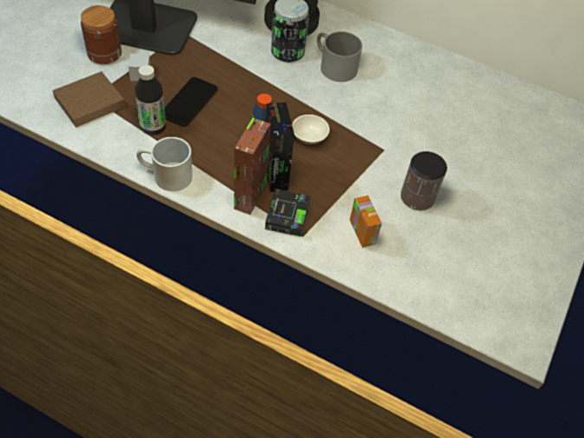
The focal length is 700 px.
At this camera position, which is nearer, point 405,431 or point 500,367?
point 405,431

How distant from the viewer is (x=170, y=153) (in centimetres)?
145.0

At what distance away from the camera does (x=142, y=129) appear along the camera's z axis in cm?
151.5

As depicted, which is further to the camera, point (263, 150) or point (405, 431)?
point (263, 150)

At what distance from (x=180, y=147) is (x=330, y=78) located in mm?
439

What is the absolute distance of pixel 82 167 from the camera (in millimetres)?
2568

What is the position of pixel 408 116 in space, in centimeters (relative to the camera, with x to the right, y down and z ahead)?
(27.1, -23.7, 161.1)

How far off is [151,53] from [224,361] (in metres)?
0.911

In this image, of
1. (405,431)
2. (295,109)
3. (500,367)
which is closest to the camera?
(405,431)

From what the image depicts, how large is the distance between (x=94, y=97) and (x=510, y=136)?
0.944 meters

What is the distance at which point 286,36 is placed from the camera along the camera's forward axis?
5.323 feet

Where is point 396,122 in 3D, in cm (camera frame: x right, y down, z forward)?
(24.1, -22.3, 159.8)

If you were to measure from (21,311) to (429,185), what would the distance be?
850 mm

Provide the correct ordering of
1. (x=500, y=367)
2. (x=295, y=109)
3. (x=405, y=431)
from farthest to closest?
(x=295, y=109) → (x=500, y=367) → (x=405, y=431)

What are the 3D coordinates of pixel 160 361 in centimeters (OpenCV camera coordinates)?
(-22.5, 24.5, 119.0)

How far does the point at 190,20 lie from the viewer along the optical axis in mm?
1741

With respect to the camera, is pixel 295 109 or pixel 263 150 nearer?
pixel 263 150

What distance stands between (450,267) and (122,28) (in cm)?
97.9

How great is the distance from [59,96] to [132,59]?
0.186m

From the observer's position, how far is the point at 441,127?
1.599 metres

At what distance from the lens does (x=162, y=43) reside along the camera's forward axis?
1.681m

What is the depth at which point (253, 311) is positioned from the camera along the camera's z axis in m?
2.266

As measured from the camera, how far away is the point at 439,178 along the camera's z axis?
136.8cm
